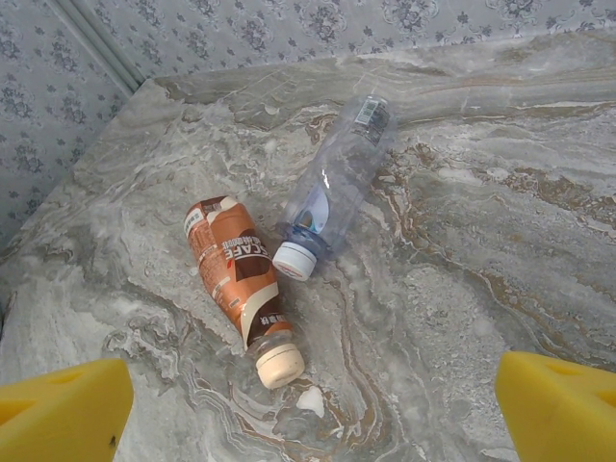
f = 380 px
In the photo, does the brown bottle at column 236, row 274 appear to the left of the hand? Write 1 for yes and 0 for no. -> 1
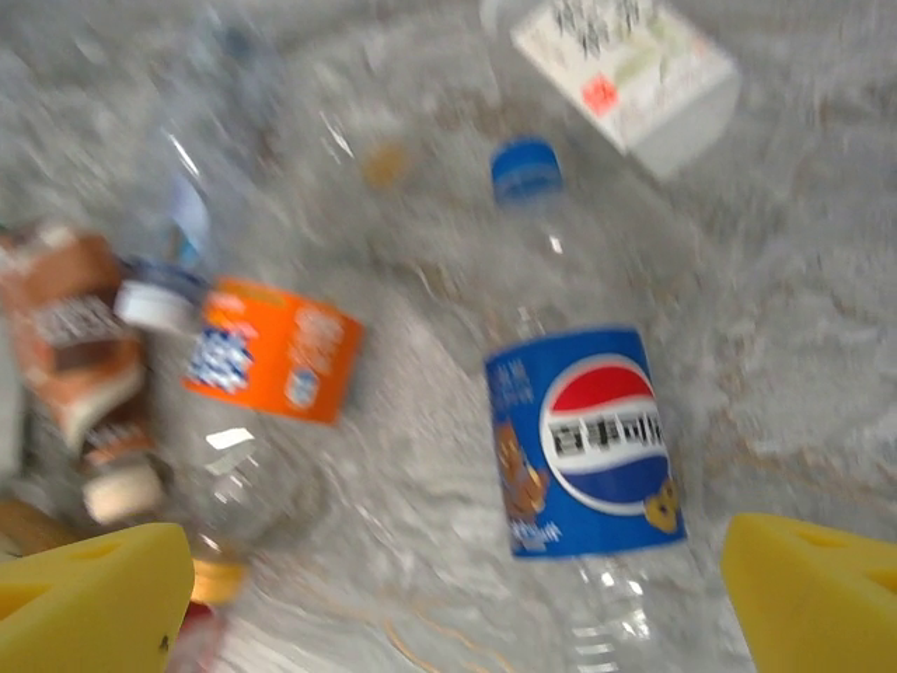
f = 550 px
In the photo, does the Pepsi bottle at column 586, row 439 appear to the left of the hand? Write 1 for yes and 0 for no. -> 0
